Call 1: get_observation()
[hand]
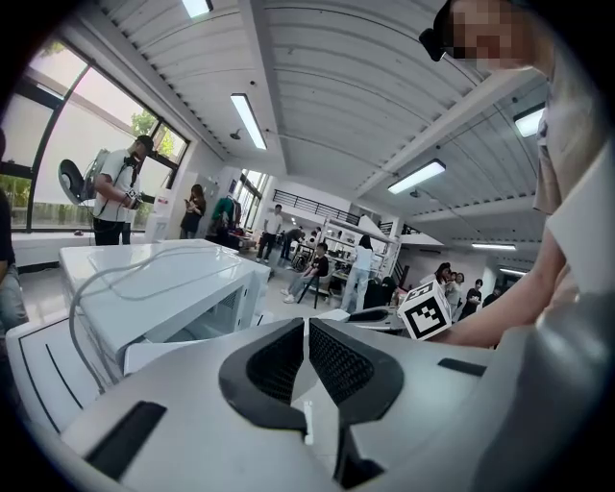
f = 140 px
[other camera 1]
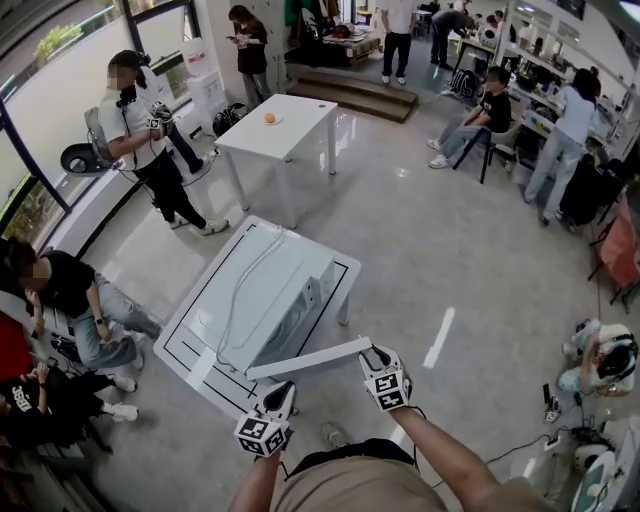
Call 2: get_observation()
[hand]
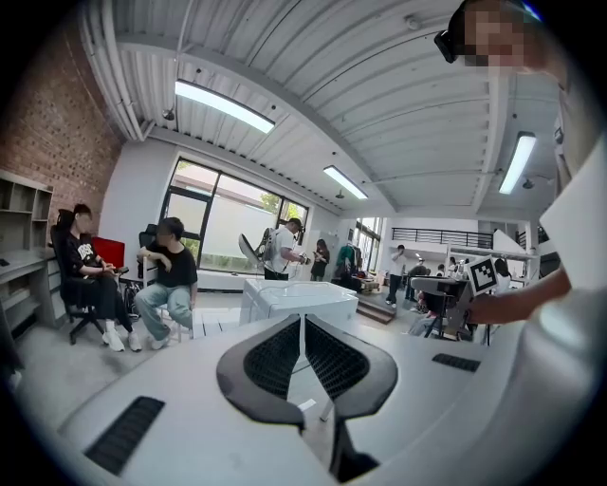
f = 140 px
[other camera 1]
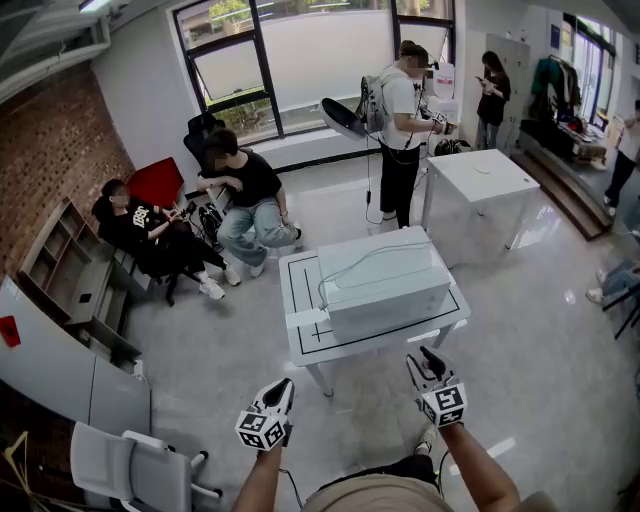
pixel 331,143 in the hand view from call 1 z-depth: 2.2 m.
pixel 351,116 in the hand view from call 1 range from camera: 1.5 m.
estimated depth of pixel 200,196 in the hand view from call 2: 2.6 m.
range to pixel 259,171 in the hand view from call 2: 2.9 m.
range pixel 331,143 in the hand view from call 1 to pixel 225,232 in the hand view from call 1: 3.6 m.
